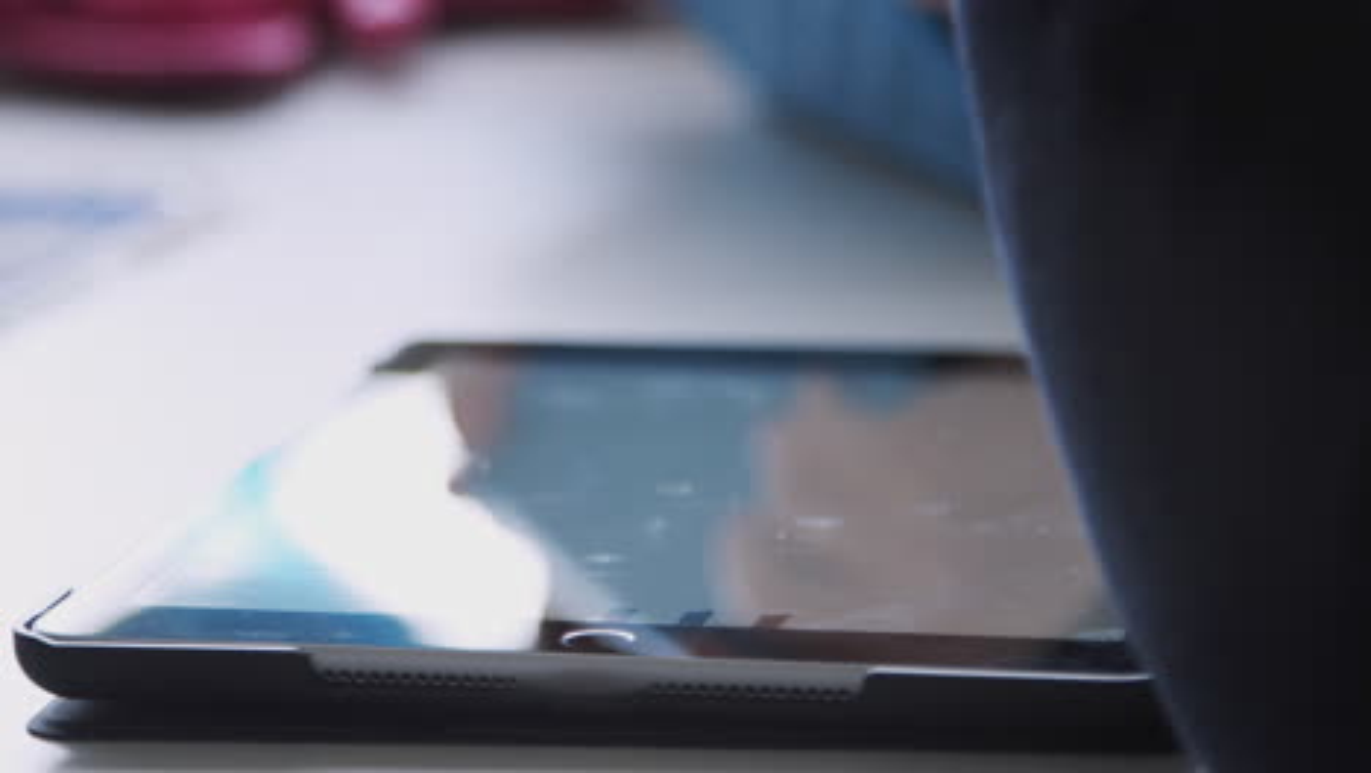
is the tablet speaker grille seen at (745, 692) nearer to camera compared to the spot at pixel (150, 475)
Yes or no?
yes
What's the distance from my viewpoint to the tablet computer seen at (640, 554) in cm? No need to be exact.
approximately 30 cm
Distance from camera: which is greater, the spot at pixel (464, 540) or the spot at pixel (1000, 408)?
the spot at pixel (1000, 408)
Find the distance between the spot at pixel (663, 490) and the camera. Measure in cm. No need to be exact.
approximately 33 cm
